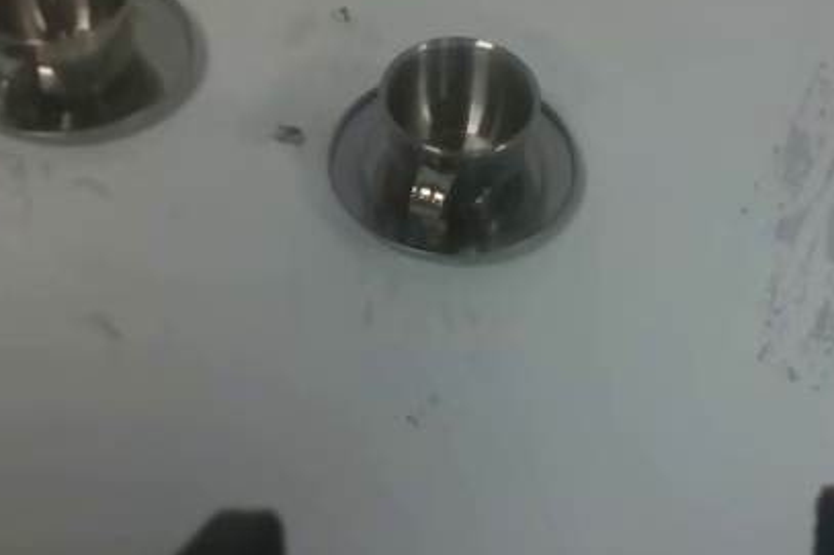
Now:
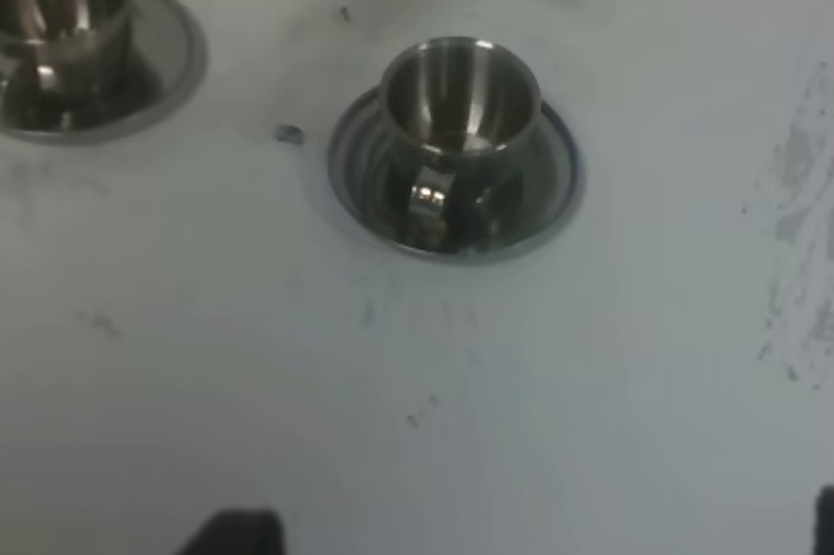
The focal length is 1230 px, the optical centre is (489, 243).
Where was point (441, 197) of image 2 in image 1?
[441, 198]
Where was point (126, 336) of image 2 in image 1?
[126, 337]
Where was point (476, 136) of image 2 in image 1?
[476, 136]
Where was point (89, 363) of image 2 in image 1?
[90, 364]
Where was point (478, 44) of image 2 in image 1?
[478, 44]
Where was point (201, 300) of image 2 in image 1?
[202, 300]
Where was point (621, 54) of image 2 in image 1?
[621, 54]
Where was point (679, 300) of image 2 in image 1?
[679, 300]
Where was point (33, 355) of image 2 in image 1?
[34, 356]
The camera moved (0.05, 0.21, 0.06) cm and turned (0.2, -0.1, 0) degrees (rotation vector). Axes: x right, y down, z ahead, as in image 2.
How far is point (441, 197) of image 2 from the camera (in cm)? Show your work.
Match in image 1: (441, 198)
Lens distortion: small
Corrected for the turn = (441, 198) rotated by (-0.2, 0.1, 0) degrees = (443, 202)
Disparity in y = 202 − 197 = 5 px, too small to triangulate
Depth by eye ≈ 43.8 cm
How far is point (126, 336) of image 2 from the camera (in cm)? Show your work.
Match in image 1: (126, 337)
Lens distortion: small
Corrected for the turn = (126, 337) rotated by (-0.2, 0.1, 0) degrees = (128, 341)
Disparity in y = 341 − 336 = 5 px, too small to triangulate
Depth by eye ≈ 41.9 cm
